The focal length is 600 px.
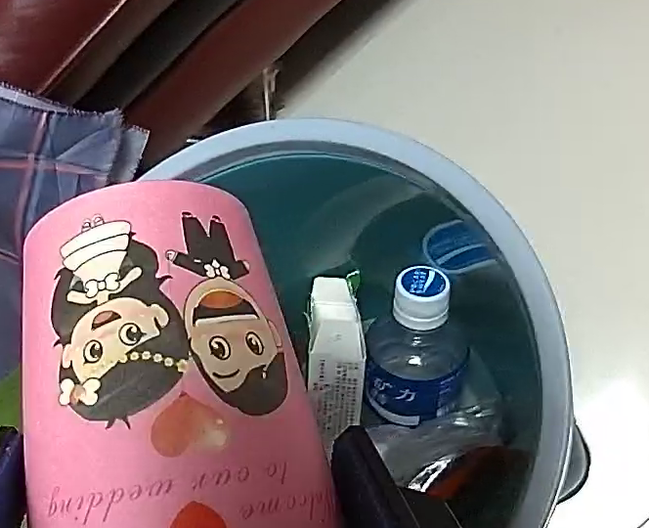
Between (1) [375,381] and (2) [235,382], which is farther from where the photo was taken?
(1) [375,381]

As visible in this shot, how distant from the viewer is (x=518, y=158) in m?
0.663

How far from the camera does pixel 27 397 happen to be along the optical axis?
0.325 ft

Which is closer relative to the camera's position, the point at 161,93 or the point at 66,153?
the point at 66,153

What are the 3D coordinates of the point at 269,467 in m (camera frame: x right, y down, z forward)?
(-0.008, 0.032, 0.092)

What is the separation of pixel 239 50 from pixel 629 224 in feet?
1.517

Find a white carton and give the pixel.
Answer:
[333,364]

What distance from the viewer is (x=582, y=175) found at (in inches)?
24.93

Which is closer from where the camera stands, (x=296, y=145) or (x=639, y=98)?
(x=296, y=145)

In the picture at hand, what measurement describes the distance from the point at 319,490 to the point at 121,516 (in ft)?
0.111

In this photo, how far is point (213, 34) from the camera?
0.578m

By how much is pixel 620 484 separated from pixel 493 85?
0.470 meters

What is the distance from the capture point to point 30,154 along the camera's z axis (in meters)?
0.480

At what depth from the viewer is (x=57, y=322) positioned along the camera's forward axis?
98 millimetres

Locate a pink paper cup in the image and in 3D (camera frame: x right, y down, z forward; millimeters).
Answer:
(172, 430), at (-23, 26, 88)

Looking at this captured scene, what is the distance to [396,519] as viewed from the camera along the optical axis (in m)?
0.087

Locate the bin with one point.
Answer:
(552, 285)

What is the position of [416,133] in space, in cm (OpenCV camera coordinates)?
(11.6, -15.7, 71.6)

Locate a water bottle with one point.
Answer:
(420, 353)

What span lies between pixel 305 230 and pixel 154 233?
205 millimetres

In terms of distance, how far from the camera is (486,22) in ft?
2.385
